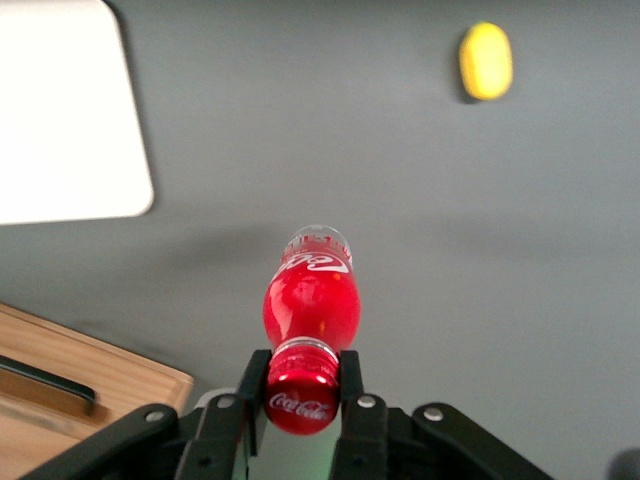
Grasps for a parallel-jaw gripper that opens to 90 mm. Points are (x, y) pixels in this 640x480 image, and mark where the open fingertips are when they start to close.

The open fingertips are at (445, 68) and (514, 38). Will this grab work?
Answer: Yes

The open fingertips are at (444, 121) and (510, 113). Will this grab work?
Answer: No

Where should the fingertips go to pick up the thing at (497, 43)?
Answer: [[449, 47], [510, 79]]

